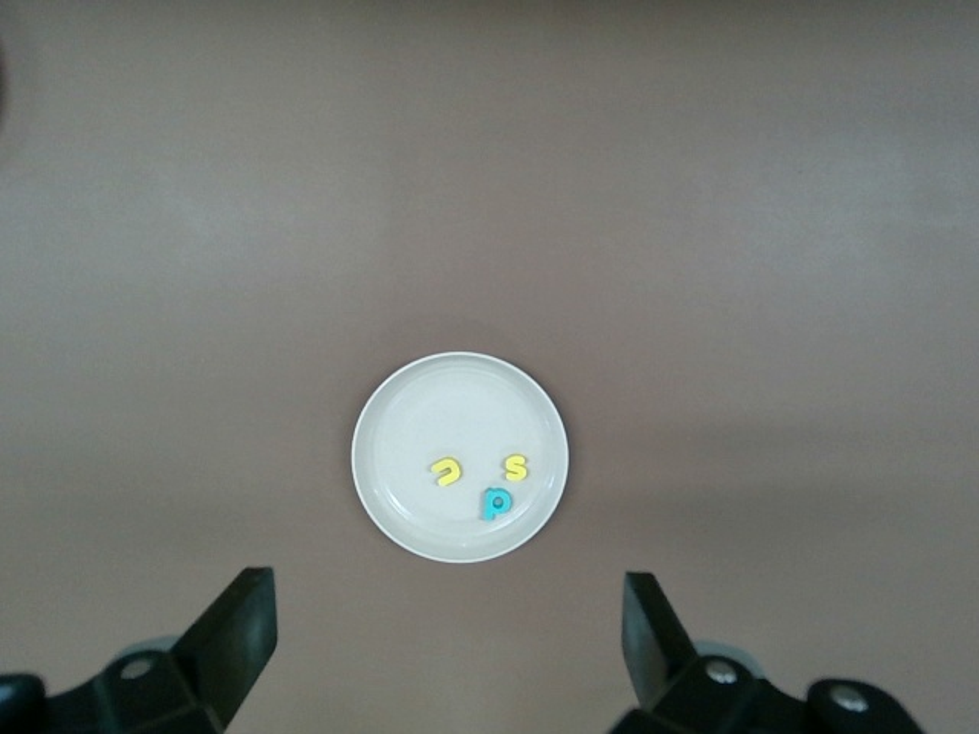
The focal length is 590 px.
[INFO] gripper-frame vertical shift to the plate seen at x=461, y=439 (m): 0.052 down
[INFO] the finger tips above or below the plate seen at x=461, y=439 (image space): below
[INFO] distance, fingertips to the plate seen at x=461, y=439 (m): 0.395
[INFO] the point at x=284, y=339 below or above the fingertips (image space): above
